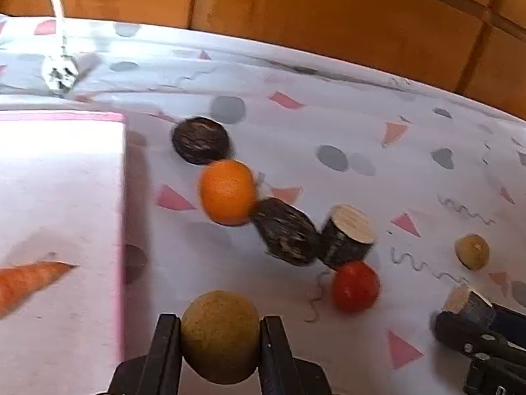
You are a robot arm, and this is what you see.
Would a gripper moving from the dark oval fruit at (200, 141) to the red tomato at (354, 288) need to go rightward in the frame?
Yes.
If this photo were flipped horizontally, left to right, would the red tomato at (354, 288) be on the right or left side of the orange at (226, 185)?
Left.
